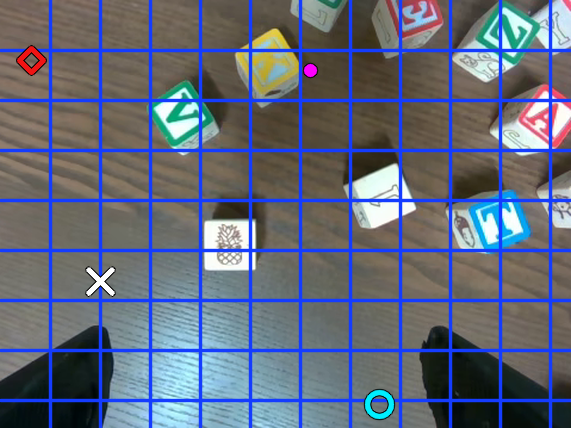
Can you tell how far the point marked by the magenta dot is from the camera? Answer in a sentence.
In this image, the depth of the point marked by the magenta dot is roughly 10.3 inches.

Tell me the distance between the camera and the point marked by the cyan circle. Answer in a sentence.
The point marked by the cyan circle appears at a camera distance of 10.3 inches.

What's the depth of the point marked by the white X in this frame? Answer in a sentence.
The estimated depth of the point marked by the white X from the camera is 9.9 inches.

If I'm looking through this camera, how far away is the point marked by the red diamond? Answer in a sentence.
The point marked by the red diamond is at a depth of 9.9 inches.

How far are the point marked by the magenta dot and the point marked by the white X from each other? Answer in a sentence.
The distance from the point marked by the magenta dot to the point marked by the white X is 7.9 inches.

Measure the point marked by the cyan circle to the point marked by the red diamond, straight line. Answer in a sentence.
The direct distance between the point marked by the cyan circle and the point marked by the red diamond works out to 13.0 inches.

